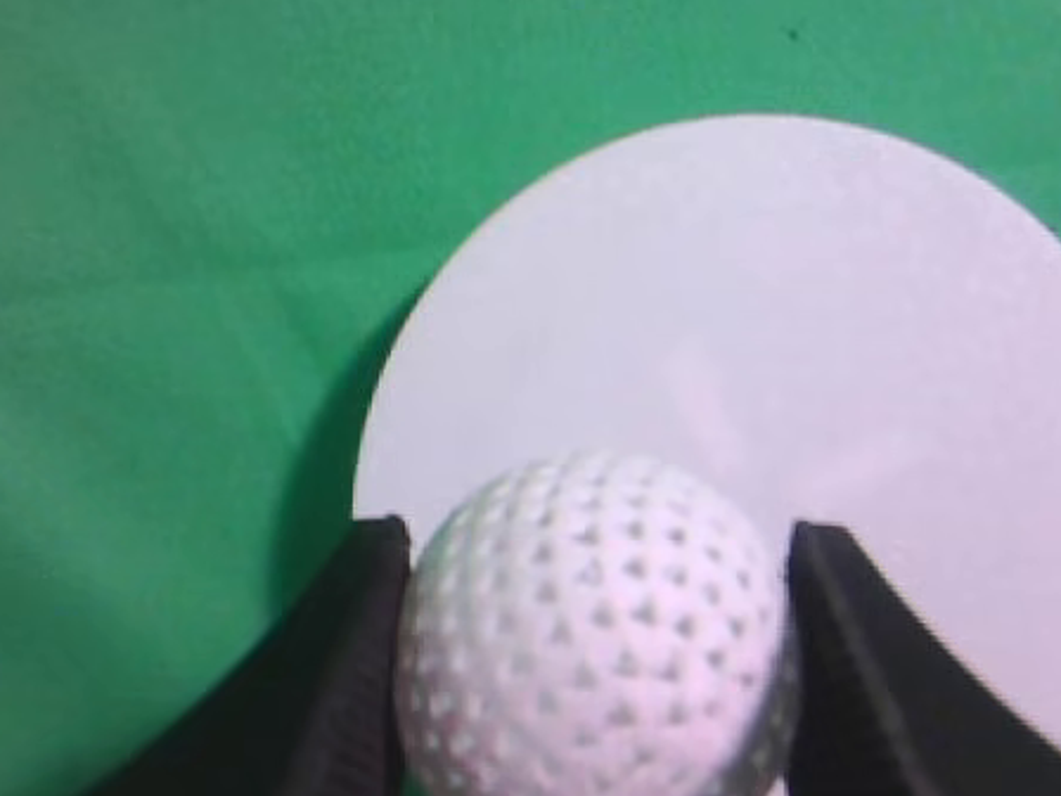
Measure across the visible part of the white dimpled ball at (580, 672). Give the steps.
Physical size: about 3.5 cm
Endpoints: (399, 672), (794, 672)
Size in the image = 794 - 399 = 395 px
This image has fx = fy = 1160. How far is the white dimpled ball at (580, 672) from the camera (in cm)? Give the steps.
Distance = focal length * physical size / size in the image = 1160 * 3.5 / 395 = 10.3 cm
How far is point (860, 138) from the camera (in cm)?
18.2
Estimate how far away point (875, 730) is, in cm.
8.3
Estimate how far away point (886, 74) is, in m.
0.19
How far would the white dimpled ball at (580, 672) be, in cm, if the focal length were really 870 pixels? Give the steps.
Distance = focal length * physical size / size in the image = 870 * 3.5 / 395 = 7.7 cm
